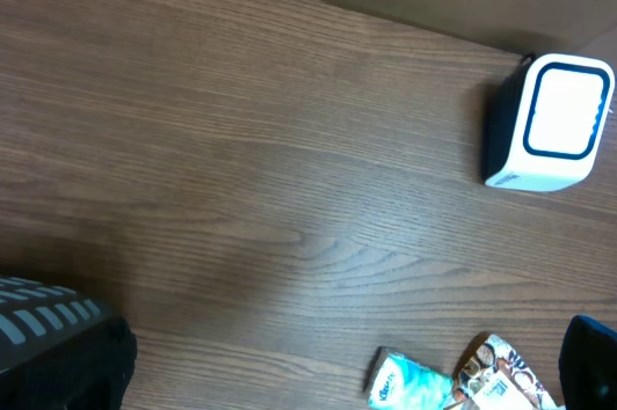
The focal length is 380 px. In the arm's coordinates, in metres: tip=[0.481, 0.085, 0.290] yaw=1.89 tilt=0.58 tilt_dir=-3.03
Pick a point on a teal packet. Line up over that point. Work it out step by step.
Teal packet: pixel (408, 390)
Going straight down, the gripper lands at: (287, 271)
Offset right in the image ≈ 0.116 m
Offset up in the image ≈ -0.113 m
Image right, in the arm's axes = (cos(yaw), sin(yaw)) = (cos(1.89), sin(1.89)) = (-0.314, 0.949)
Image up, in the arm's axes = (-sin(yaw), cos(yaw)) = (-0.949, -0.314)
Move = offset right × image right + offset up × image up = 0.116 × (-0.314, 0.949) + (-0.113) × (-0.949, -0.314) = (0.071, 0.146) m
New position = tip + move = (0.481, 0.085) + (0.071, 0.146) = (0.552, 0.231) m
Distance to move = √(0.071² + 0.146²) = 0.162 m
Already lined up (within 0.02 m)? 0.162 ≥ 0.02, so no
